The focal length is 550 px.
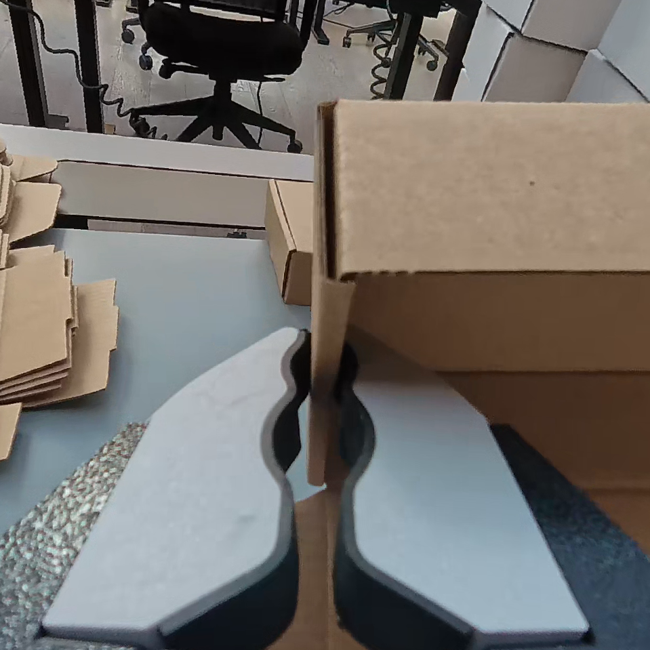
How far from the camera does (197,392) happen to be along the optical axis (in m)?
0.100

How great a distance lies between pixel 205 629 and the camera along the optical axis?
0.202 feet

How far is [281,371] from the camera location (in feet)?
0.351

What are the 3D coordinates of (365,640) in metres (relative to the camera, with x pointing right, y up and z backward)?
(0.005, -0.043, -0.070)

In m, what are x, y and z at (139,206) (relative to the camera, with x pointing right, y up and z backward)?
(-0.153, 0.093, -0.458)

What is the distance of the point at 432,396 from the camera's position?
10.0 centimetres

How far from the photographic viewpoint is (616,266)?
0.084m

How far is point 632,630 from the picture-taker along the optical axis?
0.060 meters

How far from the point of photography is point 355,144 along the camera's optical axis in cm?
9.6

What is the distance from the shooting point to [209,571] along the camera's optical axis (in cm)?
6.6

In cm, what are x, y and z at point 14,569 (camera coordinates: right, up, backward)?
(-3.9, -3.1, -6.6)

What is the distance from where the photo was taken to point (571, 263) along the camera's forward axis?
0.084m
